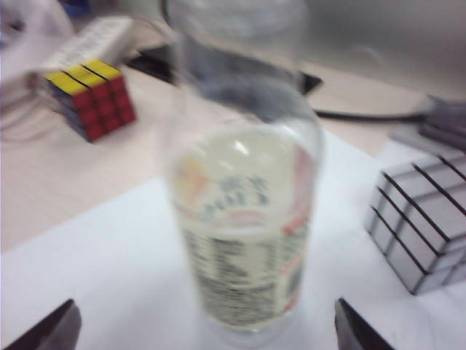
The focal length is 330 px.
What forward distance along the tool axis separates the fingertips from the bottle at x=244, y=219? About 3.1 cm
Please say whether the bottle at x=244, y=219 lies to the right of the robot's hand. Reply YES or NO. YES
